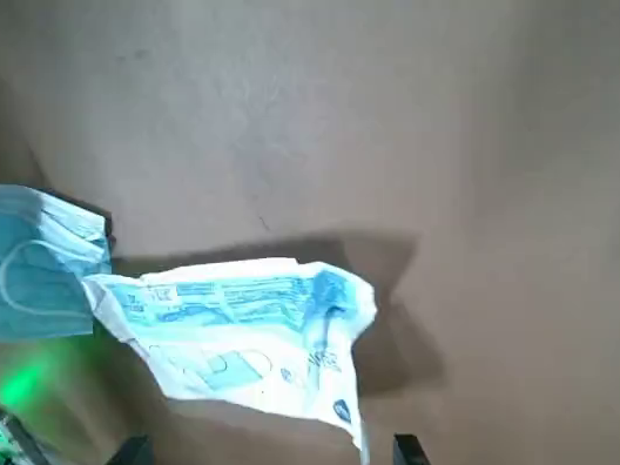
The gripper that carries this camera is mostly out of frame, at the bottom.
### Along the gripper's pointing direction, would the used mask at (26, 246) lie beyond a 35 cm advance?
no

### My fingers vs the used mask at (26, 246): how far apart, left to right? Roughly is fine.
left 18 cm

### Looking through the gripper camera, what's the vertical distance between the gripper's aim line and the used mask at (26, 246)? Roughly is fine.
up 6 cm

